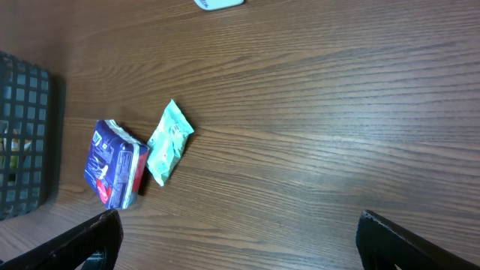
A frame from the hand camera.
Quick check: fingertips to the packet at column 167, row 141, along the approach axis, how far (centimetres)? 30.5 centimetres
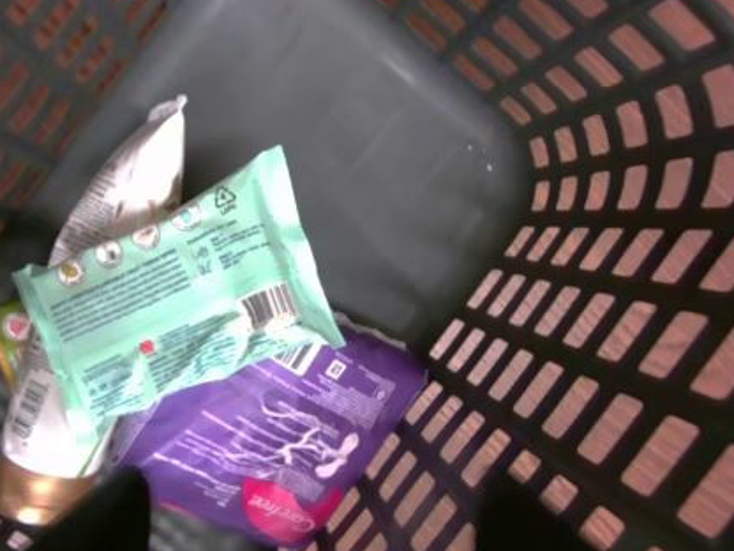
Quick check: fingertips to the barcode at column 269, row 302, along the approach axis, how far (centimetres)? 14.1 centimetres
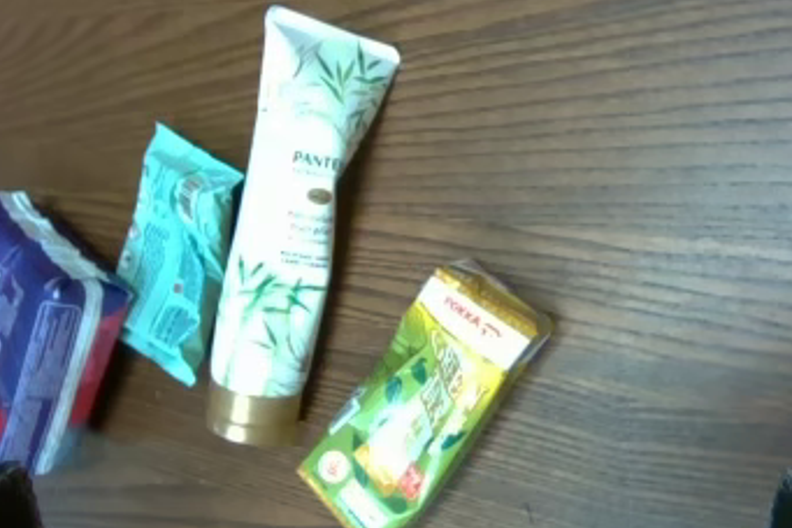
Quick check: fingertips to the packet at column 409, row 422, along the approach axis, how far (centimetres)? 20.1 centimetres
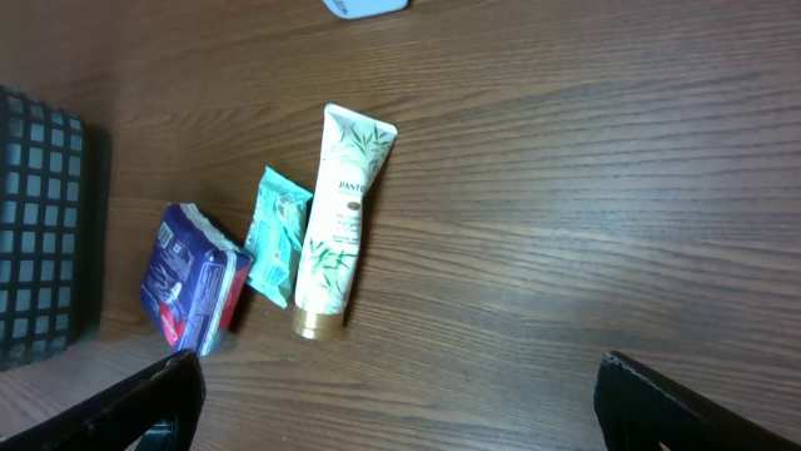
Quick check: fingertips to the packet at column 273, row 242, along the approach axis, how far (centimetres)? 30.7 centimetres
